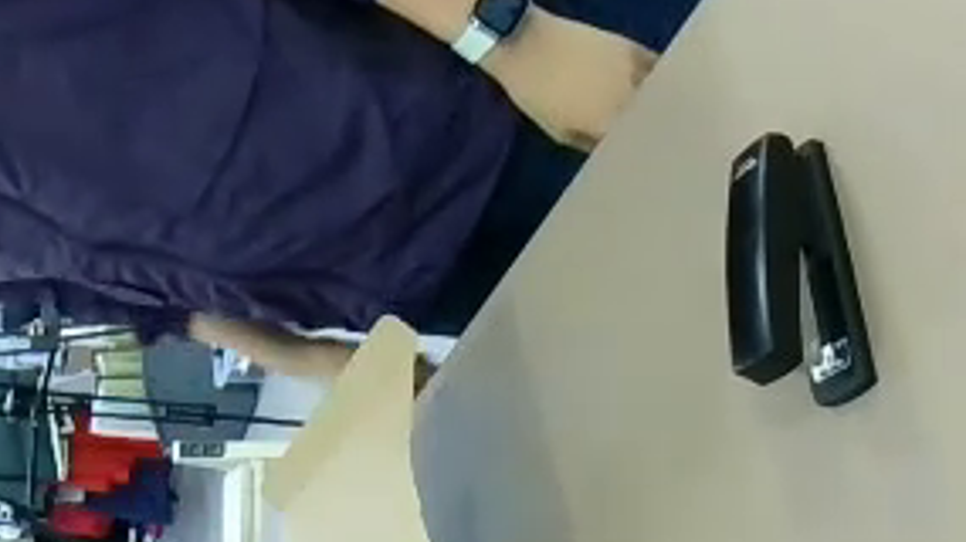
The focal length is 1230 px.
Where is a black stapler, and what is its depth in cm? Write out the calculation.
Location: (781, 201)
Endpoints: (755, 144), (803, 363)
Size in pixels = sqrt((803 - 755)**2 + (363 - 144)**2) = 224 px
Actual size ~ 9.9 cm
Distance = focal length * actual size / size in pixels = 1230 * 9.9 / 224 = 54.4 cm
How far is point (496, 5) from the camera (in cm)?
75.8
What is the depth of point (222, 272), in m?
0.856
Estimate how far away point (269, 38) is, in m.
0.768
